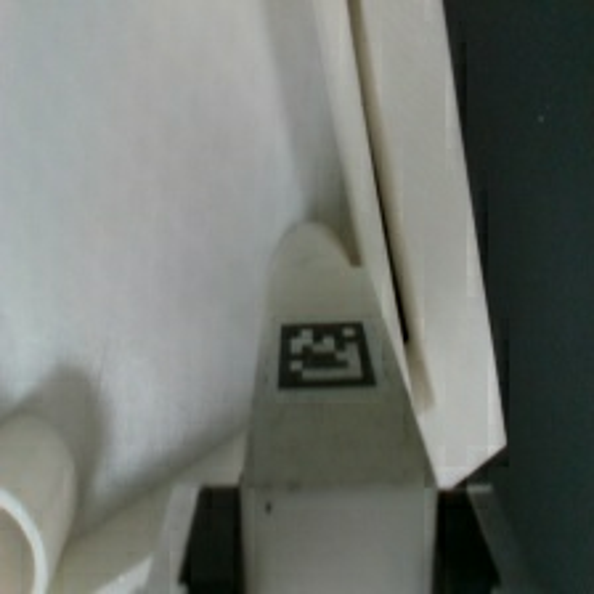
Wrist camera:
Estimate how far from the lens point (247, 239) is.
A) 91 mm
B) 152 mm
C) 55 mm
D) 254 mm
B
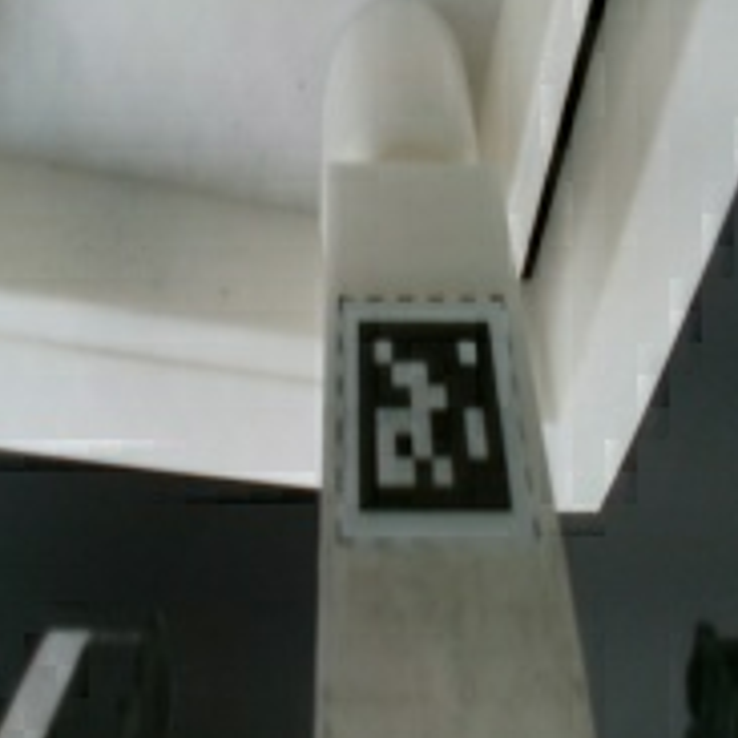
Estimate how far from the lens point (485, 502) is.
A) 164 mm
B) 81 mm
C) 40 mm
B
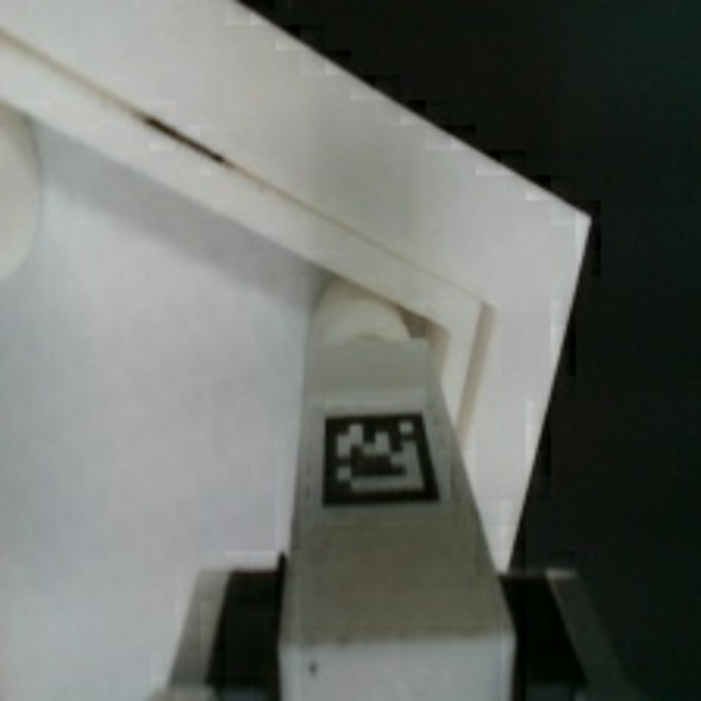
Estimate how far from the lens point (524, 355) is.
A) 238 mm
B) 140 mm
B
